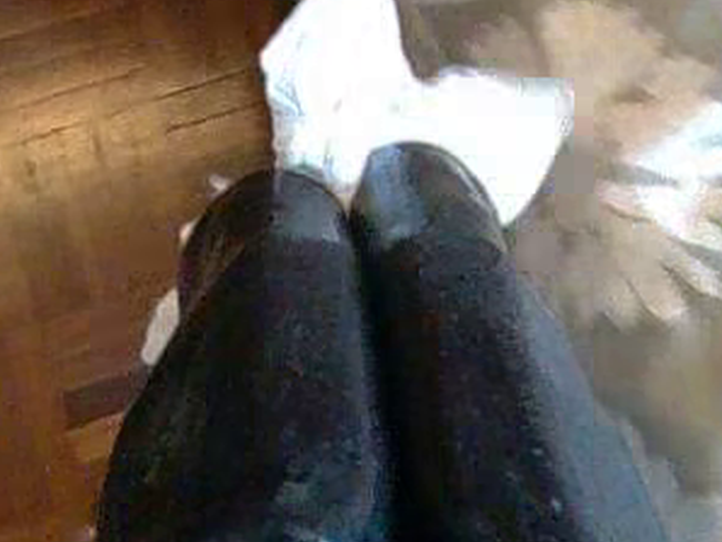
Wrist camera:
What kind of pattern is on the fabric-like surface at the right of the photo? It has a blurry, leafy or petal-like pattern in beige, white and grey.
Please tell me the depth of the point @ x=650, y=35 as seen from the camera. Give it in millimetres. 295
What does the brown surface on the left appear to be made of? Wood, or something wood-look
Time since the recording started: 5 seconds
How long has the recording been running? The recording has been running for 5 seconds.
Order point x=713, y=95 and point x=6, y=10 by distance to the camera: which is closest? point x=713, y=95
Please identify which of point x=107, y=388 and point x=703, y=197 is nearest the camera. point x=703, y=197
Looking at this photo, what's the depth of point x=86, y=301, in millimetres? 666
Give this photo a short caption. Dark gripper fingers by white material
